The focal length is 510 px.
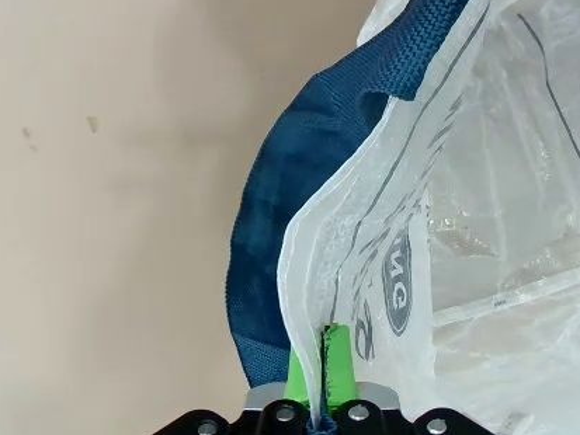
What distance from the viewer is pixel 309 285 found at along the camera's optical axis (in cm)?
12.6

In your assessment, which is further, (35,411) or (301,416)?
(35,411)

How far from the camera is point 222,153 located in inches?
14.45

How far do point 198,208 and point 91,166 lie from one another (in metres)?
0.087

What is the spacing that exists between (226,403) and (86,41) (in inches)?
11.89

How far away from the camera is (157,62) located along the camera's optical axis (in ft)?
1.158

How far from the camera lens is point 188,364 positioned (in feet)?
1.266

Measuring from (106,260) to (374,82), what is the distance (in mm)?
304

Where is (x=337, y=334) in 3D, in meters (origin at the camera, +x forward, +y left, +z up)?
(0.130, -0.012, -0.031)

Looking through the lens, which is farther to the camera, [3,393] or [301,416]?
[3,393]

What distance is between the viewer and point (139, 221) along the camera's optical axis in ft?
1.205

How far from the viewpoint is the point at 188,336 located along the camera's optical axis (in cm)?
38.3

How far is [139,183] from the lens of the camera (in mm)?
364

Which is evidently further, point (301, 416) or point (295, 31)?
point (295, 31)

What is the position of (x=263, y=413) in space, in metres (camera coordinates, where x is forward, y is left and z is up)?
(0.104, 0.006, -0.042)

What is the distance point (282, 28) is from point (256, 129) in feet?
0.256

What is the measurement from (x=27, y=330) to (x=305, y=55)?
1.008 feet

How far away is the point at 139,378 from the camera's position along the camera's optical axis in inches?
15.10

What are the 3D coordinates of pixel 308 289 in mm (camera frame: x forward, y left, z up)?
(125, -4, -18)

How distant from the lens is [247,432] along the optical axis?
0.100m

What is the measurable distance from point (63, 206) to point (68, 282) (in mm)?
58
